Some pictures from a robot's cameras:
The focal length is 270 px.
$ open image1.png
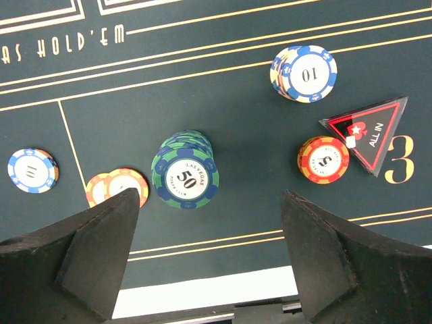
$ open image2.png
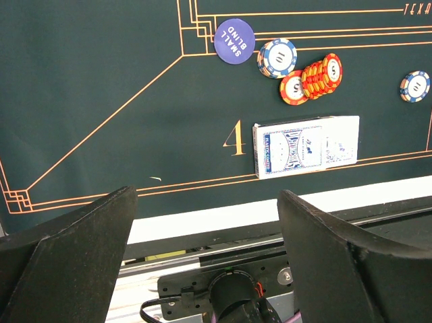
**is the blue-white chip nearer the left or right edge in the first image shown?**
left

